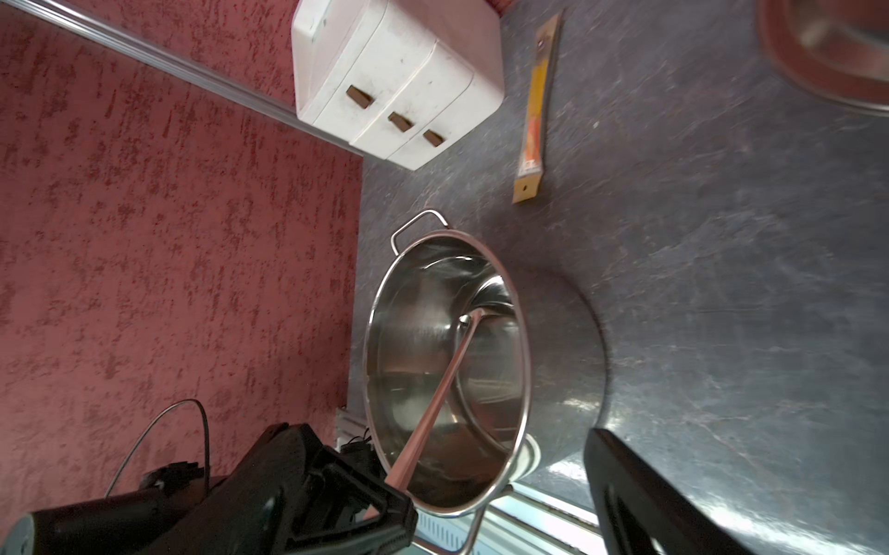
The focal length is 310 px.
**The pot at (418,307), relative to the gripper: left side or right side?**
left

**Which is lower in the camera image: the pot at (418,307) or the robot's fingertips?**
the robot's fingertips

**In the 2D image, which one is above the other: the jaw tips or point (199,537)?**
the jaw tips

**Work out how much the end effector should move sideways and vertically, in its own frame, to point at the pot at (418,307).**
1.3 inches left and 6.3 inches down

